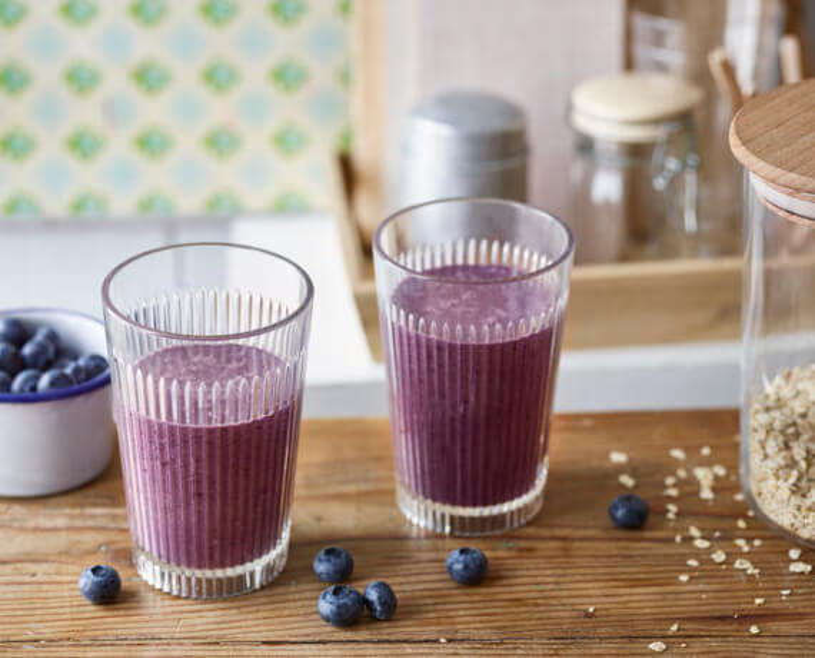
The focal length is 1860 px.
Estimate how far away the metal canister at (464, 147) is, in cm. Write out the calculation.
Opposite edges: (402, 147), (529, 147)
Actual span ≈ 6.9 cm
Span in pixels = 529 − 402 = 127 px
Distance = focal length × actual span ÷ span in pixels = 1860 × 6.9 ÷ 127 = 101.1 cm
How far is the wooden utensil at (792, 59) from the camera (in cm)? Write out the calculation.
Opposite edges: (787, 34), (793, 83)
Actual span ≈ 2.5 cm
Span in pixels = √((793 − 787)² + (83 − 34)²) = 49 px
Distance = focal length × actual span ÷ span in pixels = 1860 × 2.5 ÷ 49 = 94.9 cm
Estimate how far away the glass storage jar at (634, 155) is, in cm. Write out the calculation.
Opposite edges: (634, 71), (634, 259)
Actual span ≈ 10.6 cm
Span in pixels = 259 − 71 = 188 px
Distance = focal length × actual span ÷ span in pixels = 1860 × 10.6 ÷ 188 = 104.9 cm
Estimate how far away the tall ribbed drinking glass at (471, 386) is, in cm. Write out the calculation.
Opposite edges: (471, 198), (471, 534)
Actual span ≈ 13.4 cm
Span in pixels = 534 − 198 = 336 px
Distance = focal length × actual span ÷ span in pixels = 1860 × 13.4 ÷ 336 = 74.2 cm
